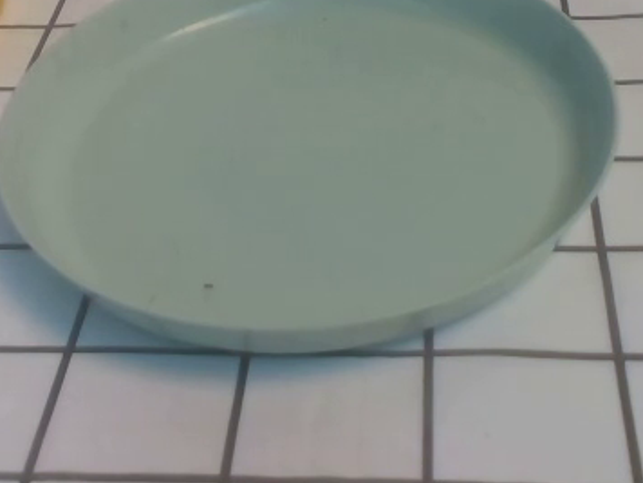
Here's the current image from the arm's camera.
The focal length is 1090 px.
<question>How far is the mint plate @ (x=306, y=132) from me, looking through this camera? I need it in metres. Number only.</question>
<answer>0.375</answer>
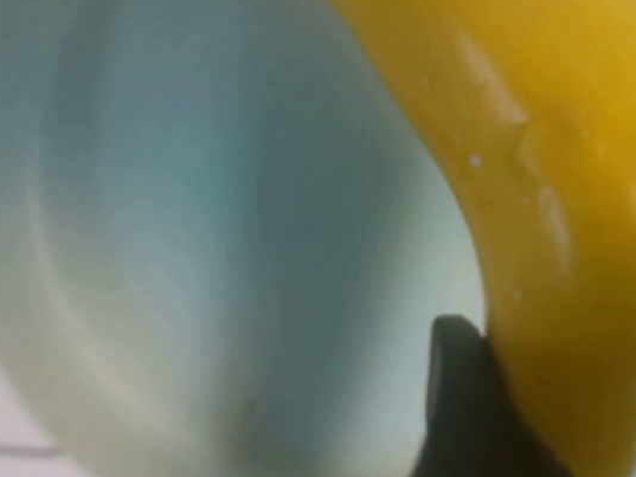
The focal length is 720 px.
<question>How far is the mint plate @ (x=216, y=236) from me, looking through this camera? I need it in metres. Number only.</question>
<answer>0.187</answer>
